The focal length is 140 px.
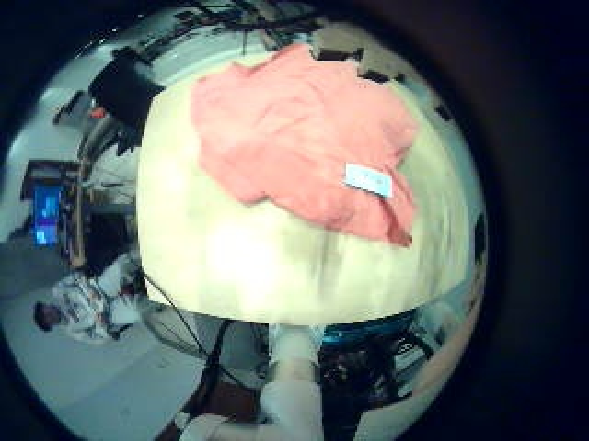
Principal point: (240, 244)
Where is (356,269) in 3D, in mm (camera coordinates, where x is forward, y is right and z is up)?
(202, 209, -45)

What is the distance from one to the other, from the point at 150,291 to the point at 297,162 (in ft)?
1.663

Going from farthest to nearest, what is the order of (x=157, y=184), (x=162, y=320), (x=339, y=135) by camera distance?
(x=162, y=320), (x=157, y=184), (x=339, y=135)

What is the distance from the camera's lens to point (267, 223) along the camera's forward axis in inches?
9.51

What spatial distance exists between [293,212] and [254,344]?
0.518 m

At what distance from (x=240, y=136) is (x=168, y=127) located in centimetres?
24.3

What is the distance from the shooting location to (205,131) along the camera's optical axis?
0.252 metres

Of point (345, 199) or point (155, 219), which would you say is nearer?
point (345, 199)

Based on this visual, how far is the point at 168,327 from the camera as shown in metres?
1.491

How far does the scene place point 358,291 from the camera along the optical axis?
0.668ft

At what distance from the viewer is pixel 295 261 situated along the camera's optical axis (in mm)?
235

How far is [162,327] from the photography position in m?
1.535

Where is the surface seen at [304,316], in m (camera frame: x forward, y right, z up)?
(0.241, 0.128, -0.146)

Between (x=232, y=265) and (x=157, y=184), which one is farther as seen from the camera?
(x=157, y=184)

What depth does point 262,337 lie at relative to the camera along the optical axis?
0.446 m

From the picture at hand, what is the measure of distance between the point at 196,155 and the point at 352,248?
37.0 cm

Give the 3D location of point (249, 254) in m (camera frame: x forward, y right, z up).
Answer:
(0.259, 0.016, -0.019)

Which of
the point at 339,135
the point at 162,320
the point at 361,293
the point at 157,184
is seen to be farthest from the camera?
the point at 162,320

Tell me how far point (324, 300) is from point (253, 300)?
0.142 m

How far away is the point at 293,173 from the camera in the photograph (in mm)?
215

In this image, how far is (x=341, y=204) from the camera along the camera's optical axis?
18.4 cm

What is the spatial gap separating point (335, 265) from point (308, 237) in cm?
7.2

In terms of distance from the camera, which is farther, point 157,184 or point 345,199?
point 157,184
